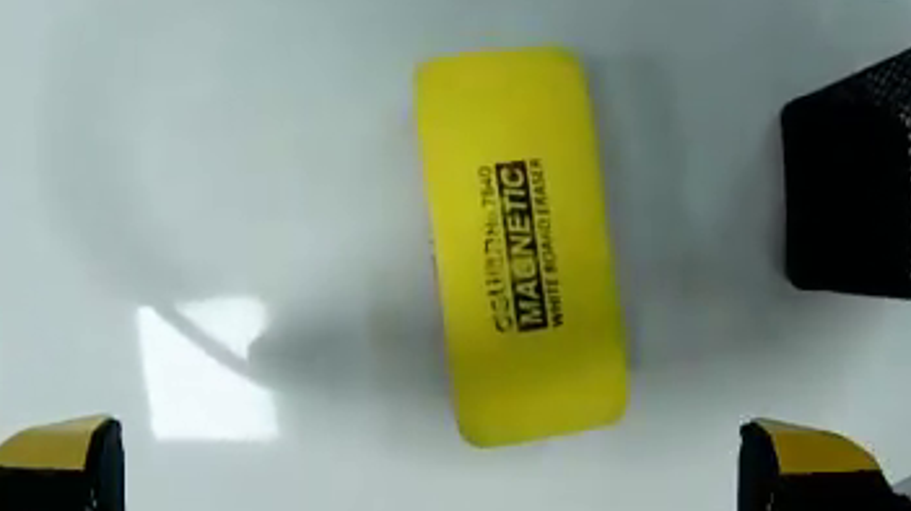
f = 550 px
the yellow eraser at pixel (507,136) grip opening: 4.7 cm
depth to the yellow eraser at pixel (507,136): 14.9 cm
